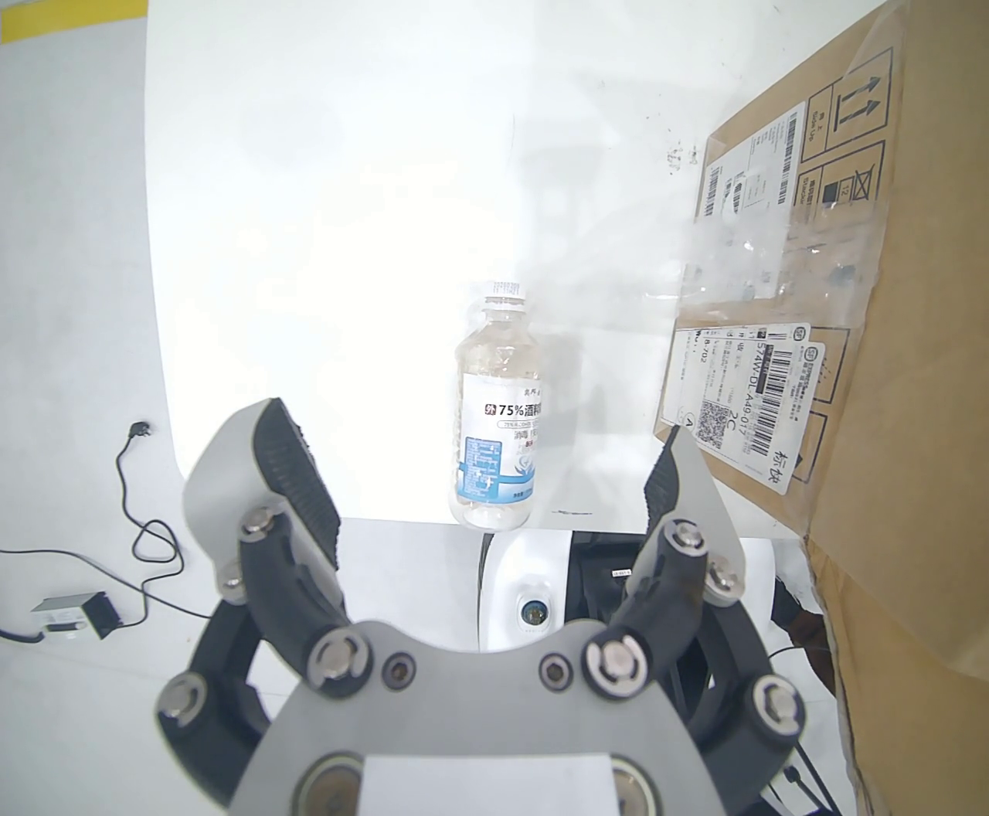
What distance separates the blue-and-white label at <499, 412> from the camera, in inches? 9.7 in
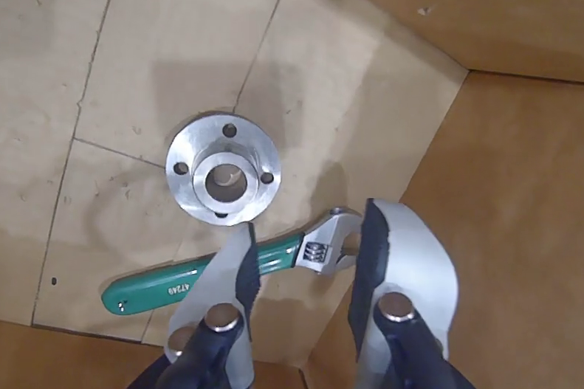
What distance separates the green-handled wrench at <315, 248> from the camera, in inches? 8.4 in
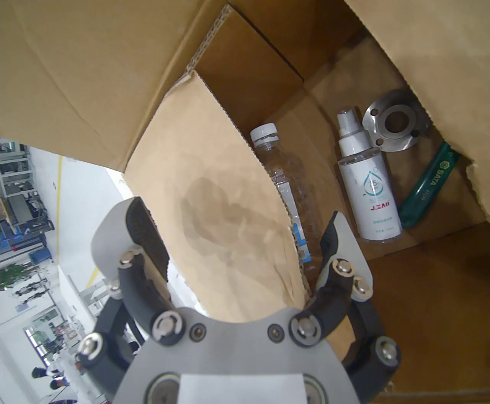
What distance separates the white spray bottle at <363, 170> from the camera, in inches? 6.8 in
